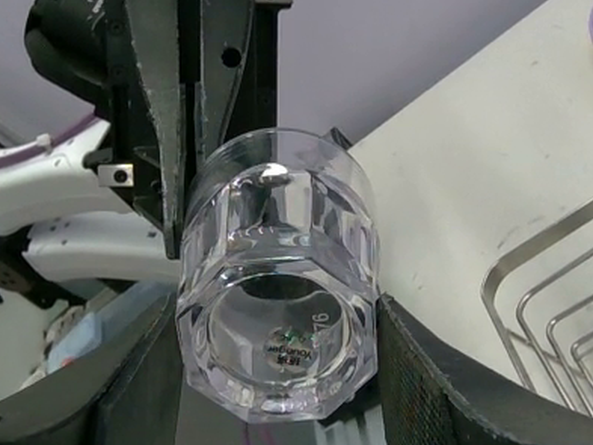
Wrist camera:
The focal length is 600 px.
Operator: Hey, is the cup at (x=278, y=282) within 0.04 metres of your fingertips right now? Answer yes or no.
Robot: yes
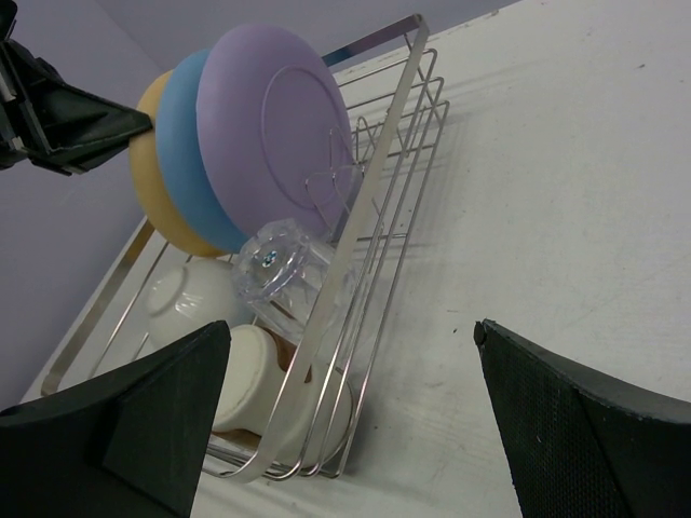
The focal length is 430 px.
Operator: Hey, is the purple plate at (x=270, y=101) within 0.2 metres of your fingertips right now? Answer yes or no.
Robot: no
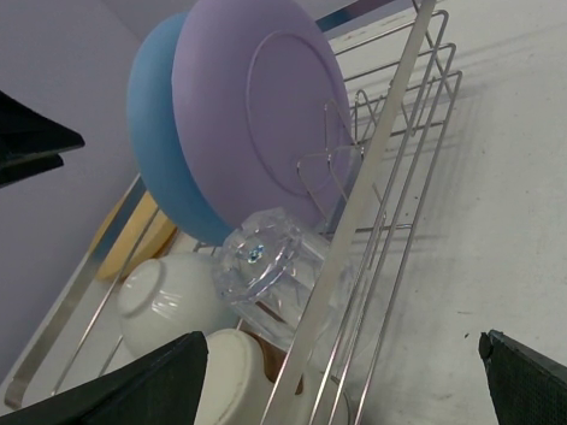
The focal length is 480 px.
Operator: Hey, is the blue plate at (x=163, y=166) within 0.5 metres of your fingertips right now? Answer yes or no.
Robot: yes
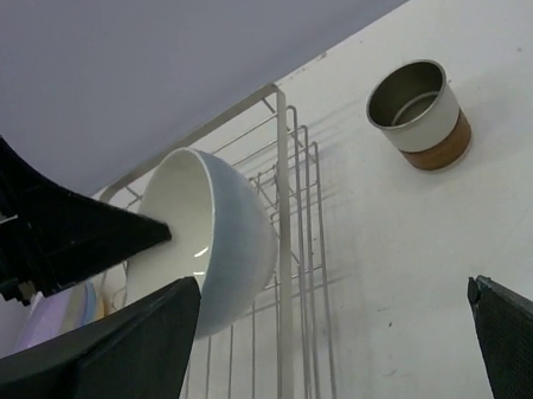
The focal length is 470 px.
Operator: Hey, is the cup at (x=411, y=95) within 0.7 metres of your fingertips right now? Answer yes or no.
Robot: yes
